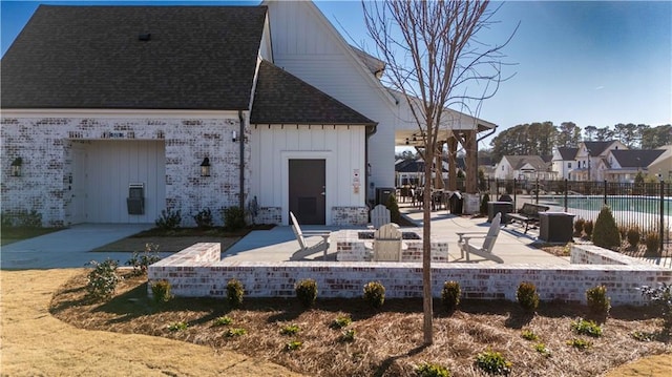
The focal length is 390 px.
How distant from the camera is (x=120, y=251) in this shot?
903cm

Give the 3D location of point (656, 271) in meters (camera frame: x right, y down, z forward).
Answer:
(4.32, 1.12, 5.31)

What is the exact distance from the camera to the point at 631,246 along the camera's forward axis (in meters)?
9.66

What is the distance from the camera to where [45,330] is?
4.44m

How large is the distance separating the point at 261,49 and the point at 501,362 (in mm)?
14558

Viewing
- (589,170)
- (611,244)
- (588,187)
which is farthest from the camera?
(589,170)

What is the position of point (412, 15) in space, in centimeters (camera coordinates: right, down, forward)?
(76, -172, 391)

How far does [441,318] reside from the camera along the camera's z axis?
462 centimetres

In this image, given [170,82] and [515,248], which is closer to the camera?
[515,248]

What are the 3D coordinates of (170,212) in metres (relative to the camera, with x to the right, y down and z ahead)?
(-5.32, 0.78, 12.69)

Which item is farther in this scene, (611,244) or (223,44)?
(223,44)

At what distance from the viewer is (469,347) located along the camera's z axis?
12.8 ft

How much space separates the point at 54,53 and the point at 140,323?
14156mm

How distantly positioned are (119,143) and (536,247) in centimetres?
1366

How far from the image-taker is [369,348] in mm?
3885

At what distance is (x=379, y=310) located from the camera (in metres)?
4.93

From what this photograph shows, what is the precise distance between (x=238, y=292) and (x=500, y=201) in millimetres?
13927

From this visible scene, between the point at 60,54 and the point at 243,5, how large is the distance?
718 centimetres

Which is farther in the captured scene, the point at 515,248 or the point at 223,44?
the point at 223,44

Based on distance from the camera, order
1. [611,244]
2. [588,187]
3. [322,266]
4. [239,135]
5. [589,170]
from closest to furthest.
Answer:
1. [322,266]
2. [611,244]
3. [239,135]
4. [588,187]
5. [589,170]

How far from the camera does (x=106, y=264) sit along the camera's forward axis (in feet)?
18.9

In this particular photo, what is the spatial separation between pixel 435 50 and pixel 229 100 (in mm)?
10003

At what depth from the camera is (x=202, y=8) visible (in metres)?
16.2
